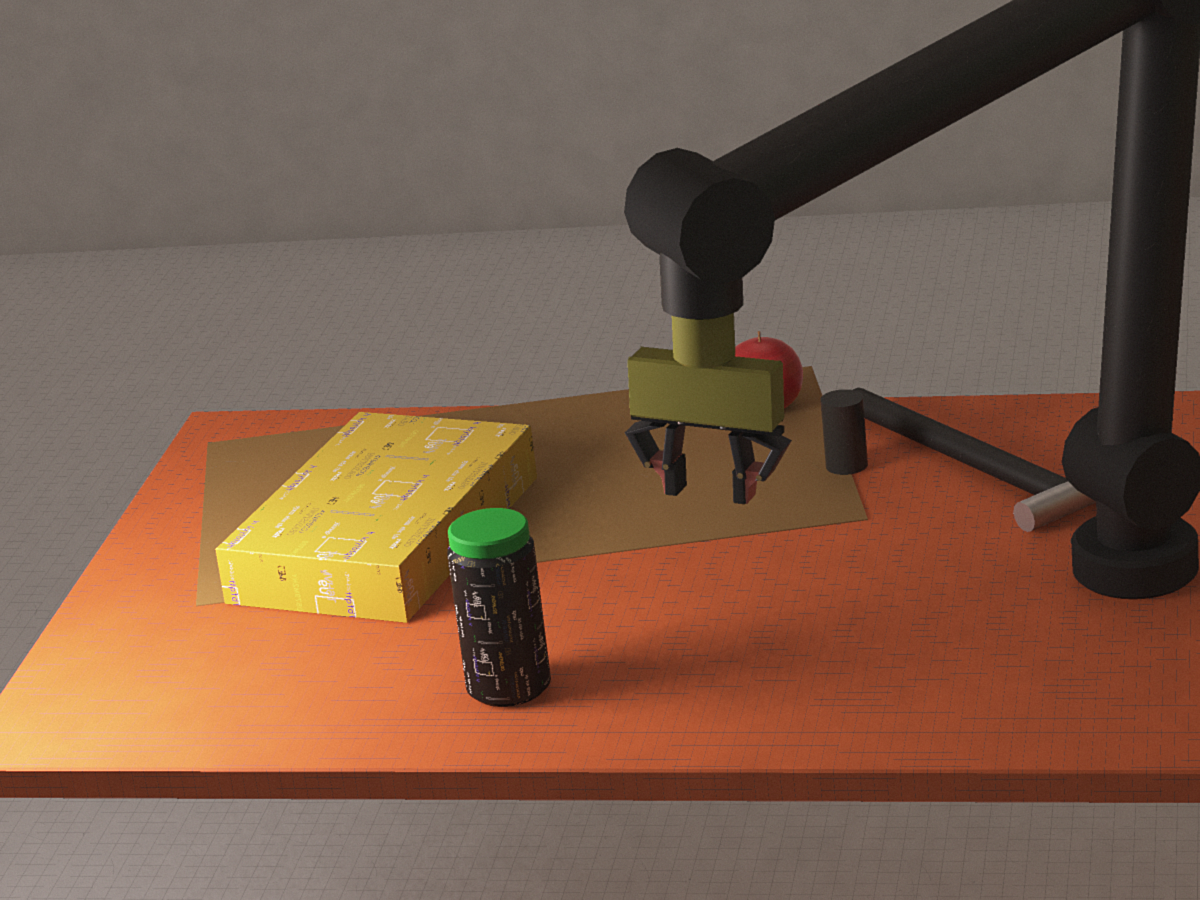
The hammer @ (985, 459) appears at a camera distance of 9.2 ft.
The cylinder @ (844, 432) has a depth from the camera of 9.3 ft.
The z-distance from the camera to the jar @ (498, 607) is 8.2 ft.
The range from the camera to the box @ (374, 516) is 9.0 ft.
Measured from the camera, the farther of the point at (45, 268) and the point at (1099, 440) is the point at (45, 268).
